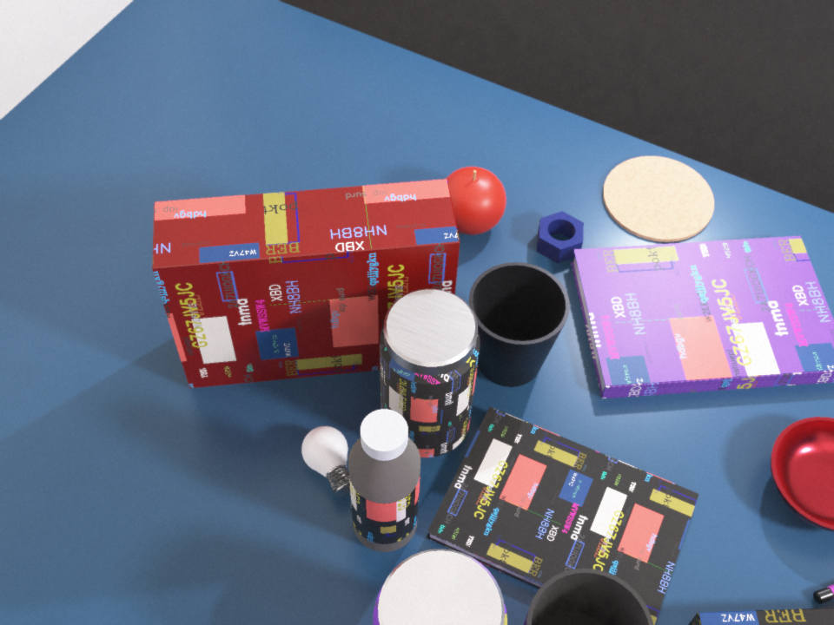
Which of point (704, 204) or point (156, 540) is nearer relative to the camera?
point (156, 540)

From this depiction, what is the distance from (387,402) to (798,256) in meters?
0.400

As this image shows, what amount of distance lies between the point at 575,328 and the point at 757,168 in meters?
0.489

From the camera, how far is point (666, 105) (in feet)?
3.991

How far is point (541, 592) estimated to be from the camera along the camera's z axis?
0.647m

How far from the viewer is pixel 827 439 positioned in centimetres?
79.2

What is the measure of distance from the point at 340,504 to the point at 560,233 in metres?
0.325

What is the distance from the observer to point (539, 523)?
747mm

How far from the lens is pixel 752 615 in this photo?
2.238 feet

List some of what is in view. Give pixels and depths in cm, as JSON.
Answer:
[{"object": "box", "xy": [297, 276], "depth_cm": 71.5}, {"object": "coaster", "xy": [658, 199], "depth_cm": 94.1}]

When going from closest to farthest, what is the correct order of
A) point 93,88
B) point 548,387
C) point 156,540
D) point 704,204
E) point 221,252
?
1. point 221,252
2. point 156,540
3. point 548,387
4. point 704,204
5. point 93,88

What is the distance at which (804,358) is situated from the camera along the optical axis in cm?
82.6

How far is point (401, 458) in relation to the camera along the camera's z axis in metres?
0.651

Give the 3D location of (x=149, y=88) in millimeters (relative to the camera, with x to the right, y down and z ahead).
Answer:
(-267, -225, 1016)

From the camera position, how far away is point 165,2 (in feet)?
3.582

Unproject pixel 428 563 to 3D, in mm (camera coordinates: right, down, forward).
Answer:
(7, 151, 610)

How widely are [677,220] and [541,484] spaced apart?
0.997 feet

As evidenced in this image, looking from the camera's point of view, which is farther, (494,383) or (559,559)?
(494,383)
